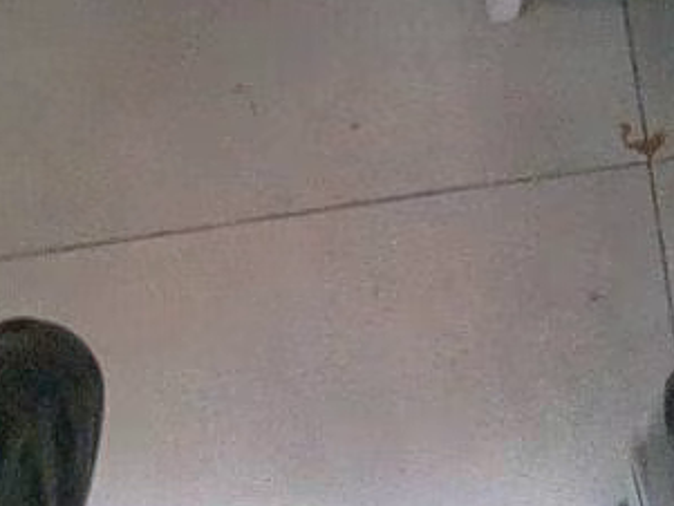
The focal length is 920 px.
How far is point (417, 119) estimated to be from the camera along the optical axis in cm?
63.2

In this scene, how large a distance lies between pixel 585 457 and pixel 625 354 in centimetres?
7.2

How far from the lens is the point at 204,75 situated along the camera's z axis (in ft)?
2.155

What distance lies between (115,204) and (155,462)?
18.3 cm

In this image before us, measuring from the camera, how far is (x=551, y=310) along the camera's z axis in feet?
1.974

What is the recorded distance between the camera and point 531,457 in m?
0.588

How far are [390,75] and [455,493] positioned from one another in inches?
11.24

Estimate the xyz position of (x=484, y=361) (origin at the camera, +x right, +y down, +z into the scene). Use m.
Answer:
(0.097, 0.072, 0.602)

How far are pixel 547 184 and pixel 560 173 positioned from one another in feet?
0.038

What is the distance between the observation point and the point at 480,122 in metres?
0.626

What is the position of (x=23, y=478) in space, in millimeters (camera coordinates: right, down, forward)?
(-26, 19, 74)

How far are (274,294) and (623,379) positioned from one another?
0.780 ft

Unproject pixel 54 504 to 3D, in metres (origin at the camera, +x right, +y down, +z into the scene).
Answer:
(-0.026, 0.023, 0.083)

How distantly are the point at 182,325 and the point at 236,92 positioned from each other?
167 millimetres

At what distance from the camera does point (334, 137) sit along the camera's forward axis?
63.7 centimetres

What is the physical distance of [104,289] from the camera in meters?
0.645

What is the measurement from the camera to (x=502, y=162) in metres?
0.620

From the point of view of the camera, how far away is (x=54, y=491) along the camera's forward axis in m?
0.083
